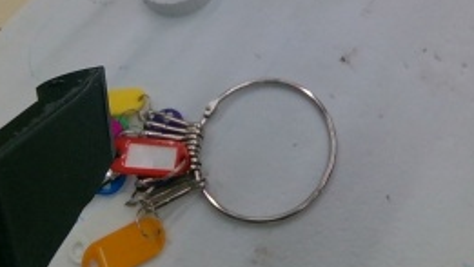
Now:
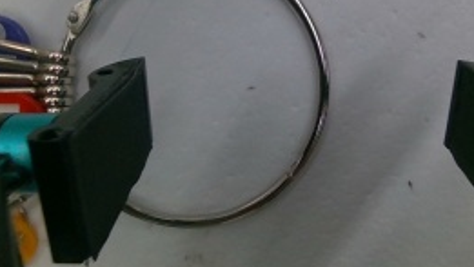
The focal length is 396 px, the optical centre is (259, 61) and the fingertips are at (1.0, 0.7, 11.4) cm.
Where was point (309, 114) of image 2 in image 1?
[326, 158]
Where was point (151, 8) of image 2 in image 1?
[246, 106]
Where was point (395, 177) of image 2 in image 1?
[379, 193]
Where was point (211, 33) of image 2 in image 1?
[275, 118]
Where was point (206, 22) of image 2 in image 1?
[272, 113]
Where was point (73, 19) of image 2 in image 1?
[208, 109]
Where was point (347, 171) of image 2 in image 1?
[351, 190]
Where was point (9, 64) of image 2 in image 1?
[174, 128]
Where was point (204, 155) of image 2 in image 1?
[269, 182]
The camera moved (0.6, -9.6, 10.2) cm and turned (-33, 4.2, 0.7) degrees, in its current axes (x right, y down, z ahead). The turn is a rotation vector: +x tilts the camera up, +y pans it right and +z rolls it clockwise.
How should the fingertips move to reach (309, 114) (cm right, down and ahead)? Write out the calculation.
Match in image 1: (326, 158)
Lens distortion: small
With the camera's turn undone = (326, 158) rotated by (33, -4.2, -0.7) degrees = (297, -78)
Parallax in y = -78 − 114 = -192 px
Pixels from centre = -78 − 61 = -139 px
Depth = (focal length × move down − pixels from centre × move ahead) ÷ parallax = (396 × (-9.6) − (-139) × 10.2) ÷ (-192) = (-3801.6 − (-1417.8)) ÷ (-192) = -2383.8 ÷ (-192) = 12.4 cm
Right of the camera = (x − centre x) × depth ÷ focal length = (309 − 259) × 12.4 ÷ 396 = 1.6 cm
Down from the camera = (y − centre y) × depth ÷ focal length = (114 − 61) × 12.4 ÷ 396 = 1.7 cm
Offset = (right, down, depth) − fingertips = (1.6, 1.7, 12.4) − (1.0, 0.7, 11.4) = (0.6, 1.0, 1.0) cm
If I closed now, would that point be between the fingertips? maybe
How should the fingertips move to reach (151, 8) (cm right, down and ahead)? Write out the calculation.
Match in image 1: (246, 106)
Lens distortion: small
With the camera's turn undone = (246, 106) rotated by (33, -4.2, -0.7) degrees = (212, -137)
Parallax in y = -137 − 8 = -145 px
Pixels from centre = -137 − 61 = -198 px
Depth = (focal length × move down − pixels from centre × move ahead) ÷ parallax = (396 × (-9.6) − (-198) × 10.2) ÷ (-145) = (-3801.6 − (-2019.6)) ÷ (-145) = -1782 ÷ (-145) = 12.3 cm
Right of the camera = (x − centre x) × depth ÷ focal length = (151 − 259) × 12.3 ÷ 396 = -3.4 cm
Down from the camera = (y − centre y) × depth ÷ focal length = (8 − 61) × 12.3 ÷ 396 = -1.6 cm
Offset = (right, down, depth) − fingertips = (-3.4, -1.6, 12.3) − (1.0, 0.7, 11.4) = (-4.4, -2.3, 0.9) cm
If I closed now, would that point be between the fingertips? no
